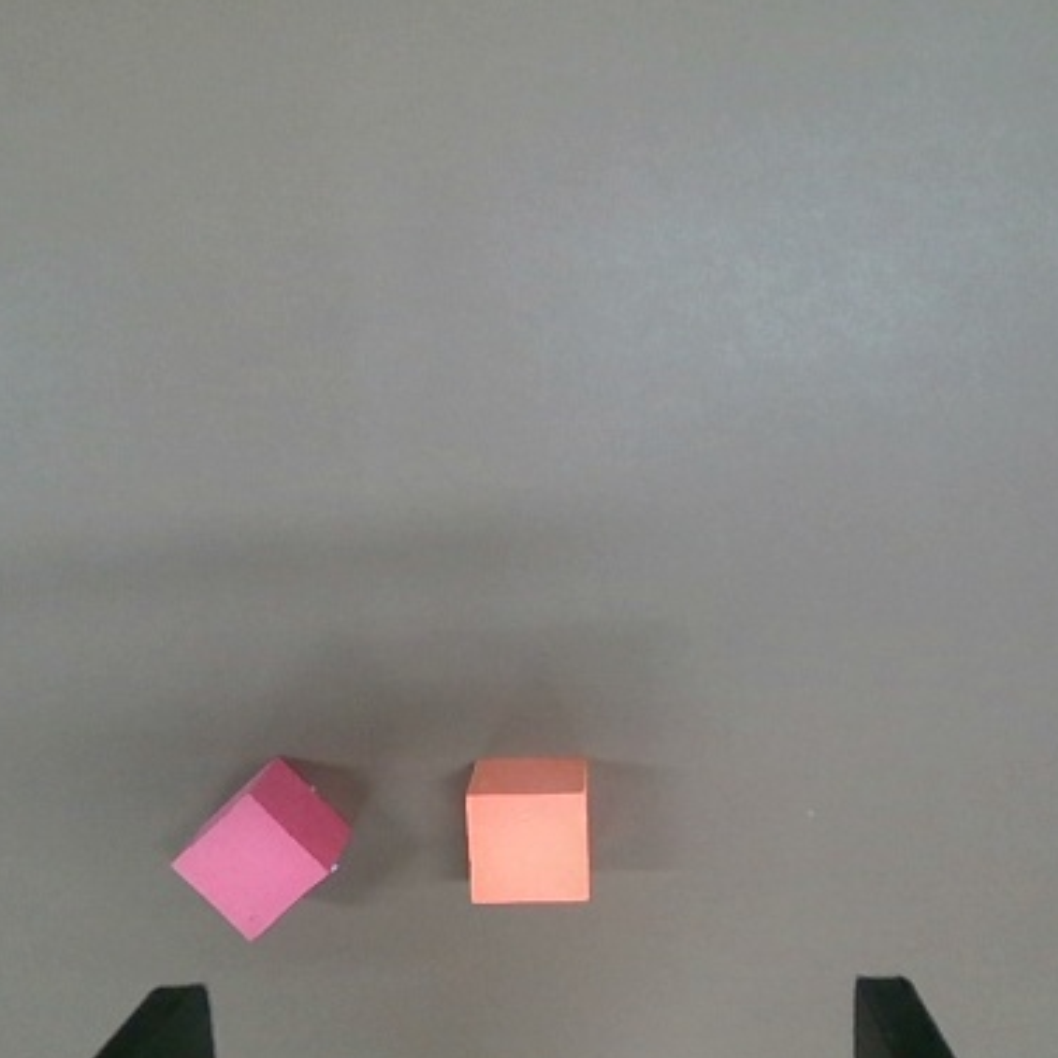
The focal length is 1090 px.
From the camera's viewpoint, should the pink block at <273, 840> be moved right or left to close the sideways gap to the orange cube at <529, 804>?
Right.
Once the picture is given a quarter turn to the right, is the pink block at <273, 840> positioned higher or lower than the orange cube at <529, 804>?
Higher.
